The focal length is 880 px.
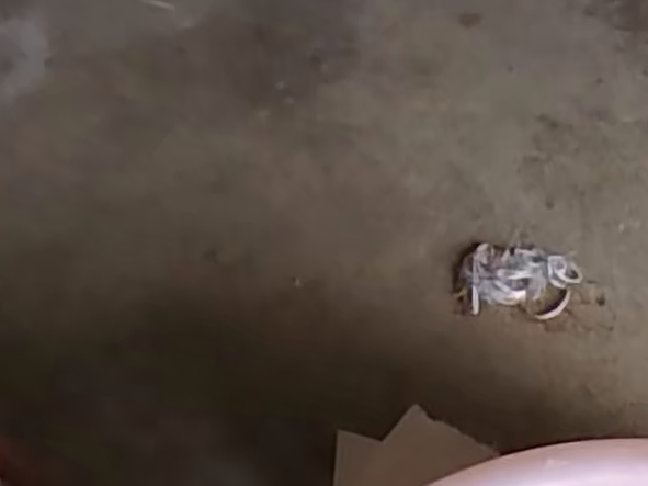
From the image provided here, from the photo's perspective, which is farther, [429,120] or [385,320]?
[429,120]

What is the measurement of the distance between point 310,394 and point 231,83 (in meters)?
0.553

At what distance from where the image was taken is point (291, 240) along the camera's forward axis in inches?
41.98

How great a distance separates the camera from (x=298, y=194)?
1.118m

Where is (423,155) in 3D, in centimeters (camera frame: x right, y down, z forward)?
(12.8, -11.1, 111.3)

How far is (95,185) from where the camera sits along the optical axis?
47.34 inches

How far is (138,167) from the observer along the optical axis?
1.206m

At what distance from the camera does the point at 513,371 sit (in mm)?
874

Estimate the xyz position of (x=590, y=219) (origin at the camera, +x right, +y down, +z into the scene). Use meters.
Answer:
(0.317, -0.029, 1.014)

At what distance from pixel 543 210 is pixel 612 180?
105 mm

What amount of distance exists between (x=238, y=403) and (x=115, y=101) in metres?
0.579

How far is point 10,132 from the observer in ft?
4.262

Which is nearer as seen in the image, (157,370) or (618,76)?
(157,370)

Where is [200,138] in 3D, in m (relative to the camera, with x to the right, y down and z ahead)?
(-0.152, -0.135, 1.223)

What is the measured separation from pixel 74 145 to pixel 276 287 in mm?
401

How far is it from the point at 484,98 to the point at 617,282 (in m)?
0.341

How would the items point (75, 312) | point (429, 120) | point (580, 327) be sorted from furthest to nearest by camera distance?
point (429, 120) > point (75, 312) > point (580, 327)

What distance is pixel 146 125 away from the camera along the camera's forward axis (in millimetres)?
1269

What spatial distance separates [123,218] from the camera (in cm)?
115.2

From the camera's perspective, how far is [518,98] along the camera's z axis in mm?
1141

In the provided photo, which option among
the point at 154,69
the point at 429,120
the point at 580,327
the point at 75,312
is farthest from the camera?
the point at 154,69

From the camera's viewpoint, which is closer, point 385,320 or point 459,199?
point 385,320

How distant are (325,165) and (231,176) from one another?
11.5cm
